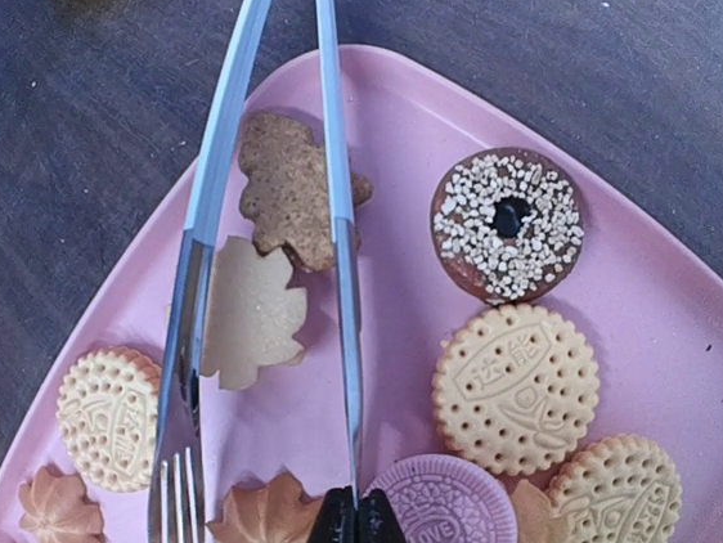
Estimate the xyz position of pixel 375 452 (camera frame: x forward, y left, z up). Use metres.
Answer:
(0.117, -0.004, -0.051)

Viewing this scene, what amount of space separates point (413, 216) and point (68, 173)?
14.4 cm

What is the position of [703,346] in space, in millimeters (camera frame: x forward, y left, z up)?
(113, -114, -25)

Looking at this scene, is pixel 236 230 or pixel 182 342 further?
pixel 236 230

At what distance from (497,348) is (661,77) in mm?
133

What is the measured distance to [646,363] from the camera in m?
0.115

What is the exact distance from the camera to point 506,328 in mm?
112

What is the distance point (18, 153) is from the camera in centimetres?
16.1

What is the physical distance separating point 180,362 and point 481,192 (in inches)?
3.55

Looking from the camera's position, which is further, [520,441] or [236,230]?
[236,230]

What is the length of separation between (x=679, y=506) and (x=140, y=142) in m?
0.228

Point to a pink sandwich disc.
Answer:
(445, 520)

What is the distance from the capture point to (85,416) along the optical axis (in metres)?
0.117

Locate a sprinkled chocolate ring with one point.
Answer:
[507,224]

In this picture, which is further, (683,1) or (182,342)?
(683,1)

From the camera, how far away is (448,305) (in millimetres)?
124

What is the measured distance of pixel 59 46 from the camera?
0.174 meters

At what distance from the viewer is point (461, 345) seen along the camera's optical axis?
112 mm

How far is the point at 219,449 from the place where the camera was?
0.121m
